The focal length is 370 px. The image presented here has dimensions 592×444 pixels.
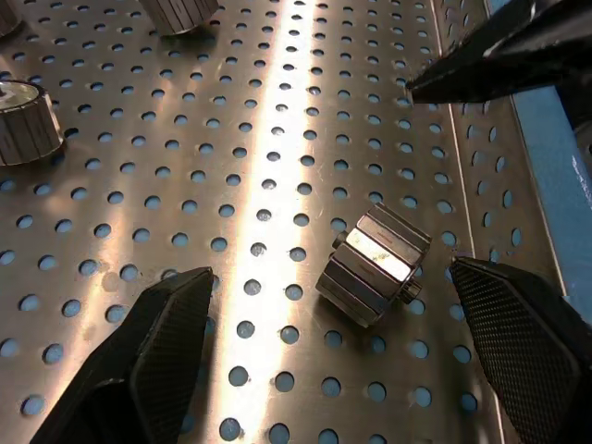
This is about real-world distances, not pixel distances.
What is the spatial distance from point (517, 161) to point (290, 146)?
8.5cm

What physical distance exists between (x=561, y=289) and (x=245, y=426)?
3.86 inches

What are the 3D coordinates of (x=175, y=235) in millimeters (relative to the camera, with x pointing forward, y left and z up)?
(126, 42, -4)

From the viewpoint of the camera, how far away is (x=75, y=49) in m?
0.17

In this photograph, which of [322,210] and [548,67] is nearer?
[548,67]

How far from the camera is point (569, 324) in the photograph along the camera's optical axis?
0.06 meters

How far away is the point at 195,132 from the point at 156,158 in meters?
0.02

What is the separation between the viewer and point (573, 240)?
0.11 m

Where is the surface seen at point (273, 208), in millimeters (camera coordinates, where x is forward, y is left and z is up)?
(133, 8, 6)

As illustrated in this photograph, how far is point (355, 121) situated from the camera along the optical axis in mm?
156

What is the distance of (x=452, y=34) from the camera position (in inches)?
7.64

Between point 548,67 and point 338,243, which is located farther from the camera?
point 338,243

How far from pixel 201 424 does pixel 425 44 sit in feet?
0.65

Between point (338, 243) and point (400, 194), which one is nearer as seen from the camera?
point (338, 243)

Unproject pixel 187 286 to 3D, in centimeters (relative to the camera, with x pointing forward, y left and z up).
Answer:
(8.4, 2.5, -1.4)

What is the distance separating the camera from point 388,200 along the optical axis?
0.454 ft

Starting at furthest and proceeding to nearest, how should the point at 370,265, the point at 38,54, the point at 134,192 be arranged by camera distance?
the point at 38,54 > the point at 134,192 > the point at 370,265

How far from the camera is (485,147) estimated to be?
148 millimetres

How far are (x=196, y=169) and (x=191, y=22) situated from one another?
3.42 inches

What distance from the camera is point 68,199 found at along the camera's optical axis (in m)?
0.13

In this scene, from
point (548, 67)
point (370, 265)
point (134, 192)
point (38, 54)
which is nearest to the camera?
point (548, 67)

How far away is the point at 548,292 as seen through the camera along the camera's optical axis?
72 millimetres

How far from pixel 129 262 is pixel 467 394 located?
11.3 cm
